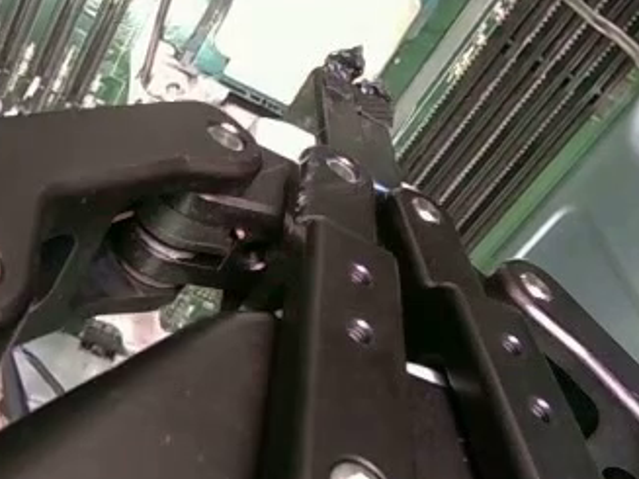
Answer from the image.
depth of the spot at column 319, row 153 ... 12.6 cm
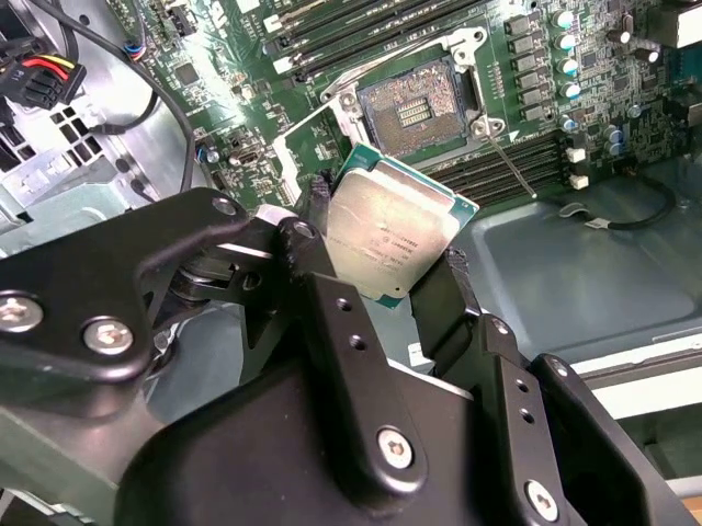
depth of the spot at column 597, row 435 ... 9.4 cm
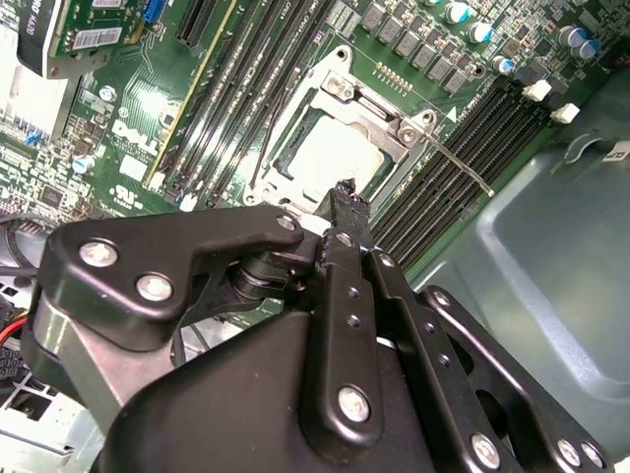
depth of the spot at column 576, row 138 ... 19.9 cm
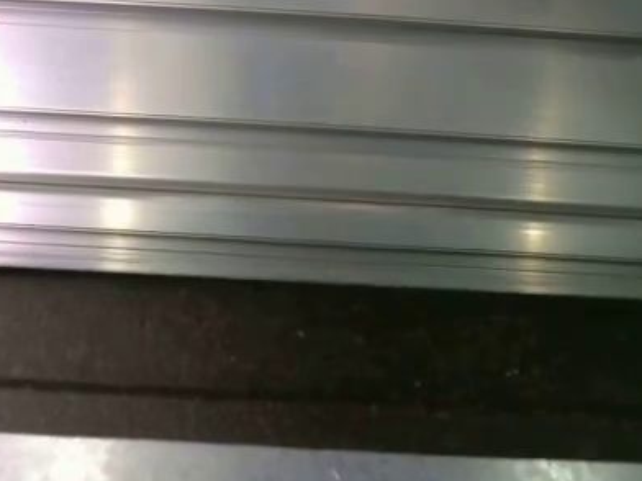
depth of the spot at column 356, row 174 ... 23.8 cm
